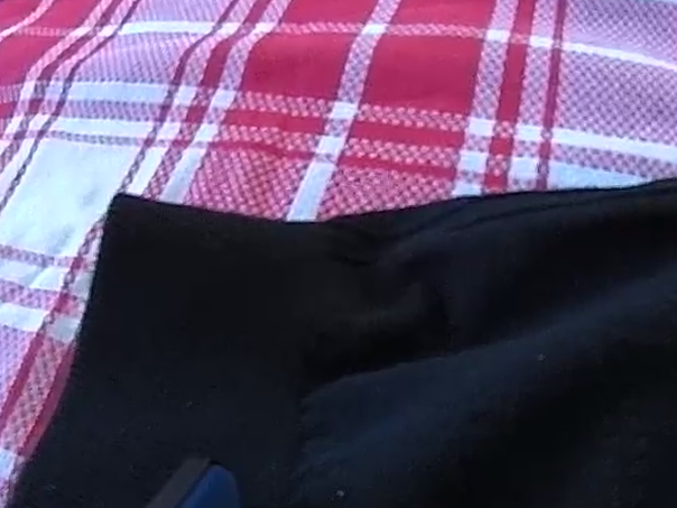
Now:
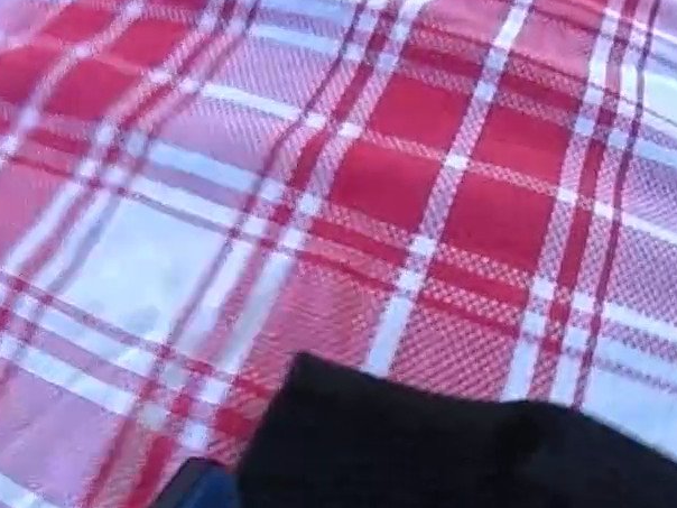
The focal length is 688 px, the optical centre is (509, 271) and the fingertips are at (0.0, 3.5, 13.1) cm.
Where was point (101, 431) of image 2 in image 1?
[13, 352]
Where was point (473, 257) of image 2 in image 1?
[398, 111]
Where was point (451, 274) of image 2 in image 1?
[375, 131]
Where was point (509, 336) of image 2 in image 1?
[445, 179]
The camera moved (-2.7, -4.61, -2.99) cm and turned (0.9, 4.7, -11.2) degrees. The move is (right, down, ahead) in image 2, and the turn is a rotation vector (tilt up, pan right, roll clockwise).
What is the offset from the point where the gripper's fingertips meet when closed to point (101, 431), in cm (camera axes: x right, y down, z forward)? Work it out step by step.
Match in image 1: (13, 352)
Lens distortion: too large to triangulate
Depth ≈ 15.9 cm
Right of the camera ≈ -11.1 cm
Down from the camera ≈ 4.3 cm
Offset = (right, down, depth) - fingertips = (-11.1, 4.3, 15.9) - (0.0, 3.5, 13.1) = (-11.1, 0.8, 2.8) cm
Between the fingers? no
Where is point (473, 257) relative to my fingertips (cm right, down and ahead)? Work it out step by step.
Match in image 1: (398, 111)
Lens distortion: small
Corrected for the turn = (398, 111) rotated by (-0.9, -4.7, 11.2) degrees = (373, 96)
Parallax in y = 96 - 257 = -161 px
Pixels from centre = 96 - 271 = -175 px
Depth = (focal length · move down - pixels from centre · move ahead) / parallax = (688 · (-4.61) - (-175) · (-2.99)) / (-161) = (-3171.68 - 523.25) / (-161) = -3694.93 / (-161) = 22.9 cm
Right of the camera = (x - centre x) · depth / focal length = (473 - 509) · 22.9 / 688 = -1.2 cm
Down from the camera = (y - centre y) · depth / focal length = (257 - 271) · 22.9 / 688 = -0.5 cm
Offset = (right, down, depth) - fingertips = (-1.2, -0.5, 22.9) - (0.0, 3.5, 13.1) = (-1.2, -4.0, 9.8) cm
Between the fingers? no
